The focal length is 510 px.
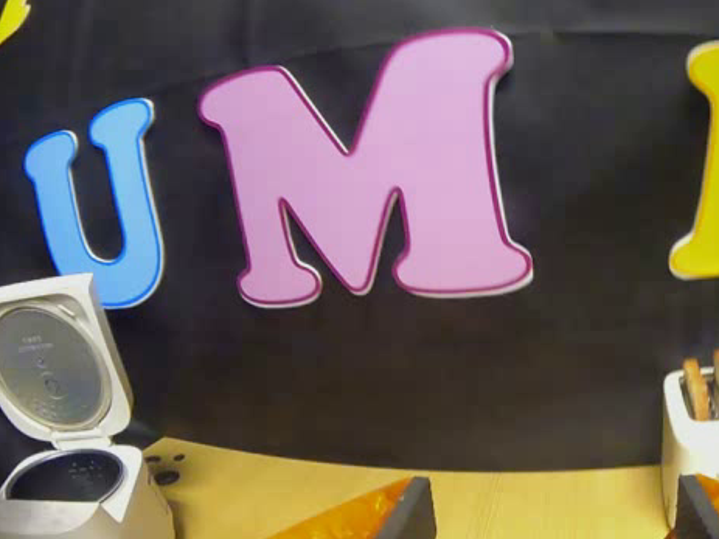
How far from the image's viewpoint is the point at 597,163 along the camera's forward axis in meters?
0.438

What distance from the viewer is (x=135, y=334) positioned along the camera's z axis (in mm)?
737

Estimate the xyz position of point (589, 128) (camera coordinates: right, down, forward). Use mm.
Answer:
(215, -161, 428)

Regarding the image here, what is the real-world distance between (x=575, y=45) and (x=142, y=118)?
0.538m

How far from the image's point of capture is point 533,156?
0.457 metres

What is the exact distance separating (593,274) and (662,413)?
25.1 cm

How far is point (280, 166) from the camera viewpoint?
543 mm

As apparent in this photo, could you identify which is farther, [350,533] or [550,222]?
[550,222]

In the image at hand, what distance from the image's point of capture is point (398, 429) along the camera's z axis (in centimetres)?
67.3

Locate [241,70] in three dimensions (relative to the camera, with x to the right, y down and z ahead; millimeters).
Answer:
(-158, -254, 535)

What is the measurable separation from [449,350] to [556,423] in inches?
7.30

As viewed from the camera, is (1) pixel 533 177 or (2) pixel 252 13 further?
(2) pixel 252 13

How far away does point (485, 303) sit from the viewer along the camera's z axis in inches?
21.14

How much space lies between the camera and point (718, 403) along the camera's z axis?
1.419 ft

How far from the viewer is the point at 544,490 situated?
1.900ft

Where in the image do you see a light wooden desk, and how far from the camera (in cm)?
[510, 536], 50.2 cm

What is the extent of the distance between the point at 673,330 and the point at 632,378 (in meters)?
0.088

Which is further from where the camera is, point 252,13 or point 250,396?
point 250,396
